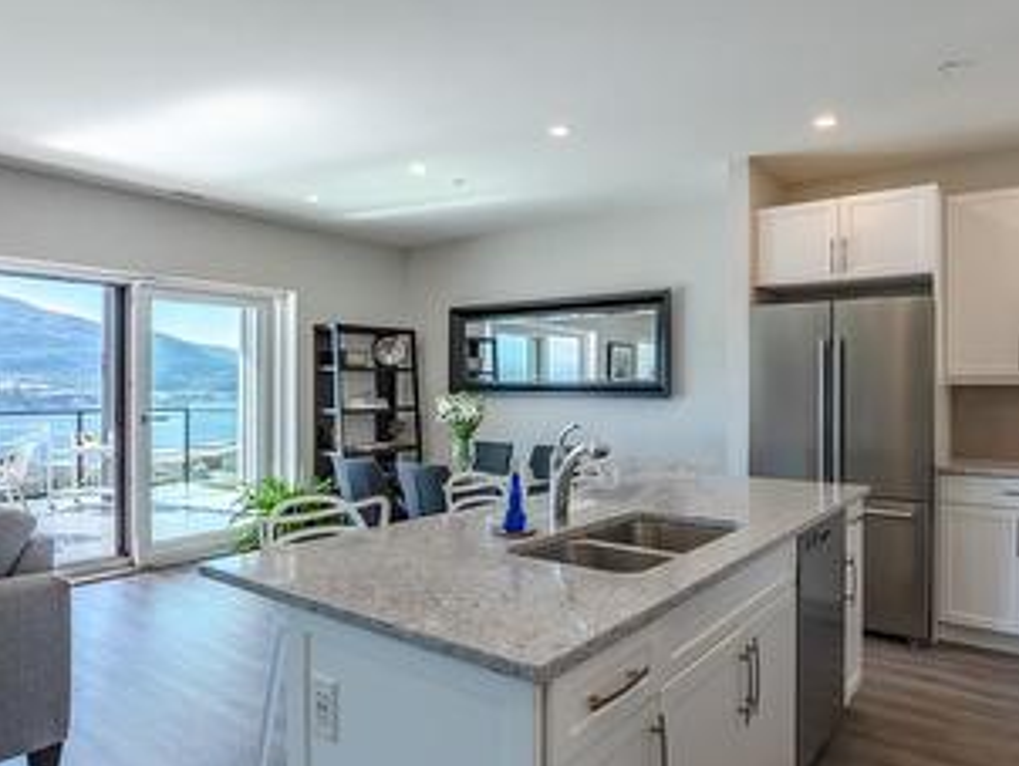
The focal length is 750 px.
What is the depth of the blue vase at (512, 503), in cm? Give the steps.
Edge pixels: (516, 471), (513, 535)
Actual span: about 19.4 cm
Span in pixels = sqrt((516 - 513)^2 + (535 - 471)^2) = 64 px
Depth = focal length * actual span / span in pixels = 750 * 19.4 / 64 = 227.3 cm
